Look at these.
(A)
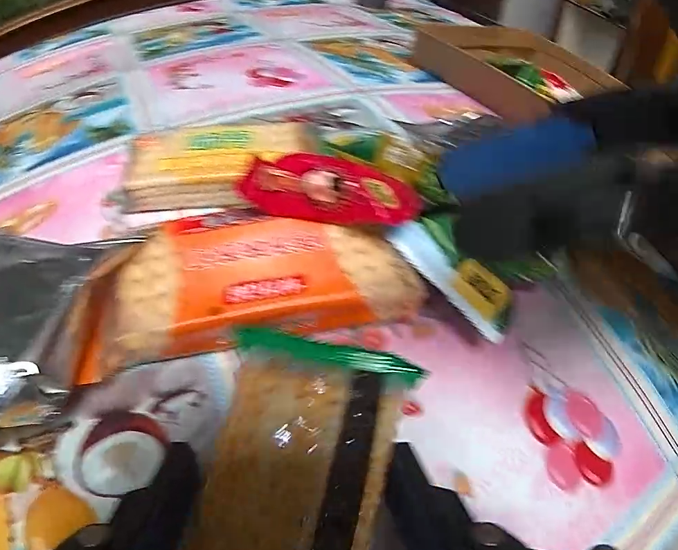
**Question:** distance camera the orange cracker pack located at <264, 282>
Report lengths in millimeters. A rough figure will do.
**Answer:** 139

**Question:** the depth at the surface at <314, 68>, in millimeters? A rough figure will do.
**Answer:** 318

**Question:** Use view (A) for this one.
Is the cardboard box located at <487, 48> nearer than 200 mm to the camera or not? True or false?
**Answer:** false

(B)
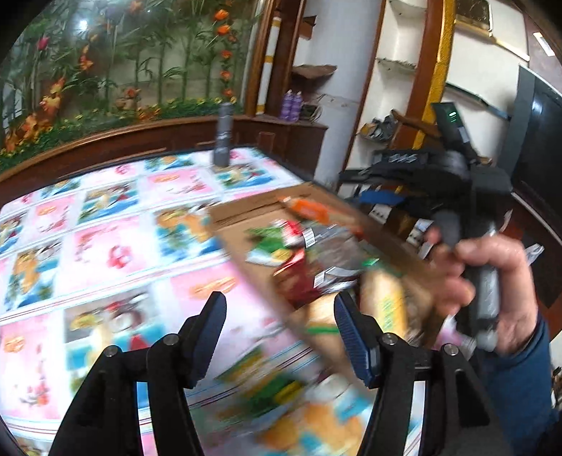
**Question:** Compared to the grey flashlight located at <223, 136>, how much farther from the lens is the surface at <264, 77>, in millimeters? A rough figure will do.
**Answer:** 863

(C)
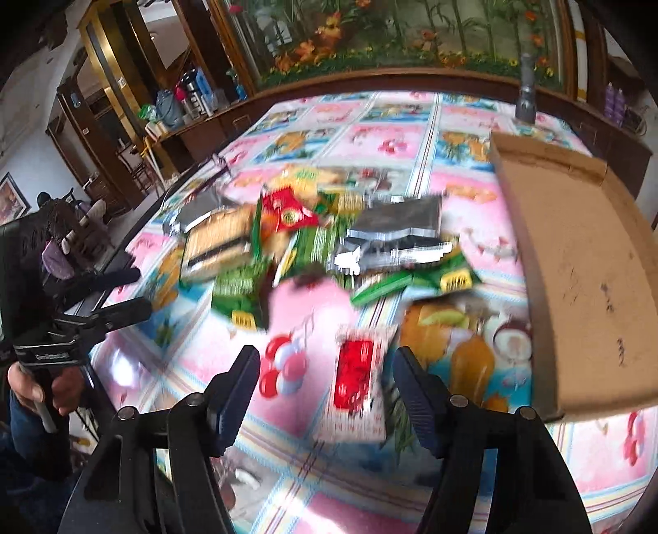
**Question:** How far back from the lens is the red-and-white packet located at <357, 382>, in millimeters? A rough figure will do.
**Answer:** 131

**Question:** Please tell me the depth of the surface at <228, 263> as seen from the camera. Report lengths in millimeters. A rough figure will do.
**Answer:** 192

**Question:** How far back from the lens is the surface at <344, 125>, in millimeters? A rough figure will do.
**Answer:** 386

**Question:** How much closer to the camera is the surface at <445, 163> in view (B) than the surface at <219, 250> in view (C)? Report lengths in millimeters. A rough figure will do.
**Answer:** 69

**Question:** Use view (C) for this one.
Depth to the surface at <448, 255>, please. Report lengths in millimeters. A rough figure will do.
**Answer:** 145

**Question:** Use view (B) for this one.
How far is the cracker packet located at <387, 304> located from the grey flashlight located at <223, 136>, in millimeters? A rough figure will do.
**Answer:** 459

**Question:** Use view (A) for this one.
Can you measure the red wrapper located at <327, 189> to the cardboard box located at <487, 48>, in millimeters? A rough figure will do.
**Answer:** 354

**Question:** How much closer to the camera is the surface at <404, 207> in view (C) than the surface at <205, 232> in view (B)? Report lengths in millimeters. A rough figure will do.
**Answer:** 138

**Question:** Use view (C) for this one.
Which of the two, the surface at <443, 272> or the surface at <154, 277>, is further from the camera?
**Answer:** surface at <154, 277>

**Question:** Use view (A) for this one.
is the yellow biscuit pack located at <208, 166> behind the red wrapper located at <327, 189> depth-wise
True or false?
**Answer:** true

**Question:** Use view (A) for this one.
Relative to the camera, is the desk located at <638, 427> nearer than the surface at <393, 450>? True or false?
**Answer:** false

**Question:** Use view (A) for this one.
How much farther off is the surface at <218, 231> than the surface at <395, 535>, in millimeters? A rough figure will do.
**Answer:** 49

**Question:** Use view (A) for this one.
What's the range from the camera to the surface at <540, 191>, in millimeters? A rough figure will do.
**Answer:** 83

